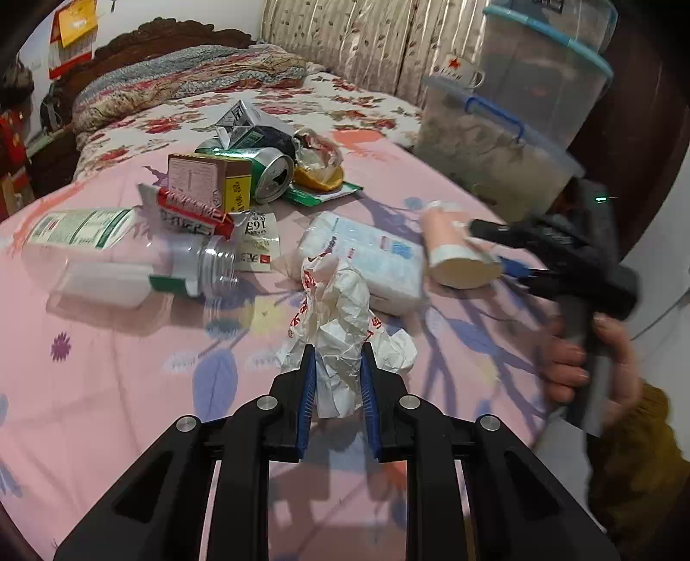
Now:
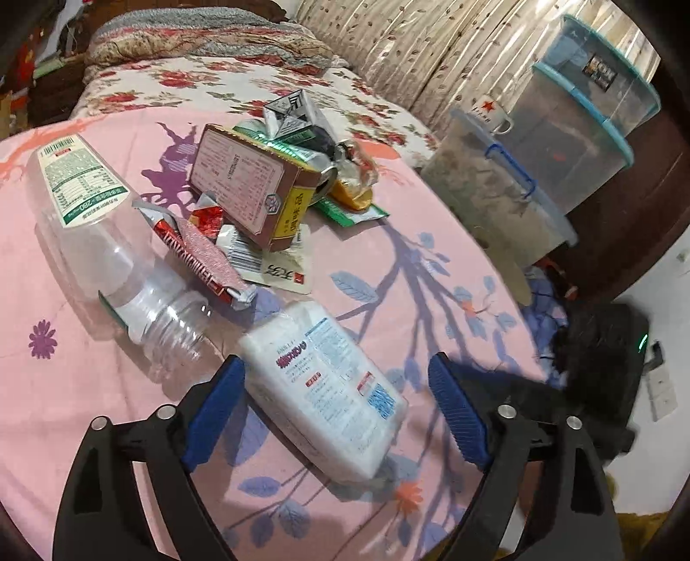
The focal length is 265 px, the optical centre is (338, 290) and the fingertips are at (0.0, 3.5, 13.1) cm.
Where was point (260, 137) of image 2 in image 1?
[215, 151]
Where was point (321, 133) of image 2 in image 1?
[270, 131]
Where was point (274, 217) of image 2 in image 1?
[220, 208]
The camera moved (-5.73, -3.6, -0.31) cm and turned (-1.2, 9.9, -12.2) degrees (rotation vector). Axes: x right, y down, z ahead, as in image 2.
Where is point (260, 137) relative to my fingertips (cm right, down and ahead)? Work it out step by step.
Same point in image 1: (215, 151)
Lens distortion: too large to triangulate
Estimated depth ≈ 19.5 cm
Right of the camera ≈ -6.7 cm
Down from the camera ≈ -13.3 cm
Offset = (right, down, depth) − fingertips = (-6.7, -13.3, 19.5) − (0.0, 3.5, 13.1) = (-6.7, -16.8, 6.4) cm
If I closed now, would that point be between the fingertips? no
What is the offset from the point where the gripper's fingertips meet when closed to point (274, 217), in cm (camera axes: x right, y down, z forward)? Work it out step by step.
Same point in image 1: (220, 208)
Lens distortion: too large to triangulate
Estimated depth ≈ 15.5 cm
Right of the camera ≈ -4.0 cm
Down from the camera ≈ -4.5 cm
Offset = (right, down, depth) − fingertips = (-4.0, -4.5, 15.5) − (0.0, 3.5, 13.1) = (-4.0, -8.0, 2.4) cm
If I closed now, would that point be between the fingertips? no
